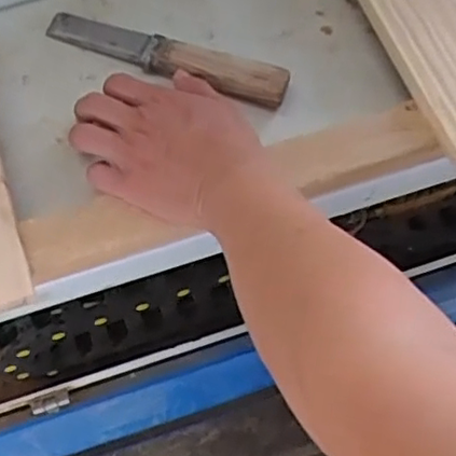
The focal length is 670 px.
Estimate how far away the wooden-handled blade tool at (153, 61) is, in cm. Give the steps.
Edges: (52, 20), (286, 92)
Physical size across the line of sight ≈ 18.9 cm
Size in the image = √((286 − 52)² + (92 − 20)²) = 245 px
Distance from the camera = focal length × physical size ÷ size in the image = 670 × 18.9 ÷ 245 = 51.7 cm
